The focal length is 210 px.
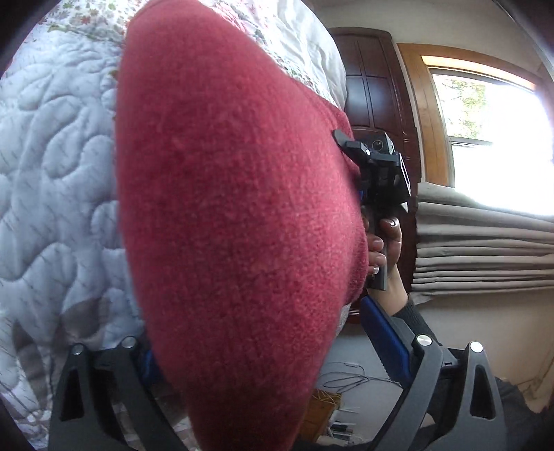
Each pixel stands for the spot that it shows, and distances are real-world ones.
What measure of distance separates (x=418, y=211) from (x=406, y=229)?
0.368 feet

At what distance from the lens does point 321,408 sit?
964 millimetres

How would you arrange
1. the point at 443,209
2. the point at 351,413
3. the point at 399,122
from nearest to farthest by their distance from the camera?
the point at 443,209 < the point at 399,122 < the point at 351,413

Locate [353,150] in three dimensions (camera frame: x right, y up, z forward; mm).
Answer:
(72, 80, 180)

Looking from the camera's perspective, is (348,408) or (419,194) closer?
(419,194)

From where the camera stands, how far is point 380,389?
0.991 meters

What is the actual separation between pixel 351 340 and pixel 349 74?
5.224ft

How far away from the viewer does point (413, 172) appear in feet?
2.868

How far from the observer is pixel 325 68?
659mm

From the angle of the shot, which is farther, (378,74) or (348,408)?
(348,408)

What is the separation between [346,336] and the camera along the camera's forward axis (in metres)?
1.205

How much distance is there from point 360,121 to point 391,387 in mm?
1571

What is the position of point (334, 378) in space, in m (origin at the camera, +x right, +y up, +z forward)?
(0.404, -0.986, 1.209)

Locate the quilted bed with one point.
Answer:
(52, 173)

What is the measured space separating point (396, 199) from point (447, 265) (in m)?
0.881

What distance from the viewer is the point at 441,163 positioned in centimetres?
84.6

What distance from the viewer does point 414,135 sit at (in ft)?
2.779

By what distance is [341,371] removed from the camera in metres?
1.214
